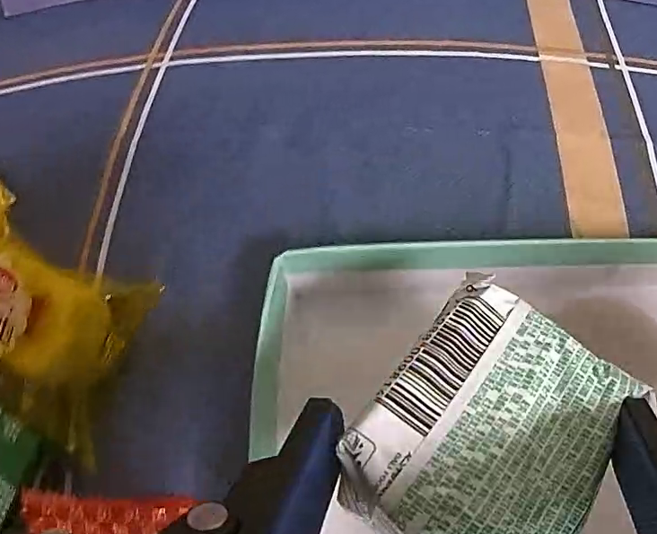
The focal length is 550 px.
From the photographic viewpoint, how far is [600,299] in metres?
0.182

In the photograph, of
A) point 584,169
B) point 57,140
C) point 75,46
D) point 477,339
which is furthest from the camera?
point 75,46

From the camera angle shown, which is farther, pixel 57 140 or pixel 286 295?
pixel 57 140

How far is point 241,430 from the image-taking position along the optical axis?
0.595 ft

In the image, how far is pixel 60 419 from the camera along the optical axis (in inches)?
6.55

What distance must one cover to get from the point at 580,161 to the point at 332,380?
13.9 centimetres

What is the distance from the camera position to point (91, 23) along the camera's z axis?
29.5 centimetres

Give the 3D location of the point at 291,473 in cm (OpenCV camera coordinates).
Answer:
(-0.8, 3.5, 8.9)

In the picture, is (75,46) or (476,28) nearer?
(476,28)

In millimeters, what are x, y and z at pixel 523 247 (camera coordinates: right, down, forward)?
(62, -6, 169)

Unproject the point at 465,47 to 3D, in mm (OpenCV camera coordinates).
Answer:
(64, -110, 252)

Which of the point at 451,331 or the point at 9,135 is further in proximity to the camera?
the point at 9,135

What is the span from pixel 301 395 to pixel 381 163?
0.100 metres

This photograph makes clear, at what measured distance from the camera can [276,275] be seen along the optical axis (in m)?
0.170

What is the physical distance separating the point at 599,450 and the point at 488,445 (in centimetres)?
2.3

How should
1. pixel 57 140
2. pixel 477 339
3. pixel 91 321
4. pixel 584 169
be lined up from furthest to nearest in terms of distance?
pixel 57 140 > pixel 584 169 > pixel 91 321 > pixel 477 339

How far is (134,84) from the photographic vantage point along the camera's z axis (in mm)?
262

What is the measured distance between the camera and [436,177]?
21.8 cm

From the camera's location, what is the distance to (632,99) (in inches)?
9.07

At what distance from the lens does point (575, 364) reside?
10.4cm

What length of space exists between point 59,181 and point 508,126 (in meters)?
0.210

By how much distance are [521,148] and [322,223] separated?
0.297 ft

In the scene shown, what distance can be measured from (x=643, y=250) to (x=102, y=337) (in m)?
0.187
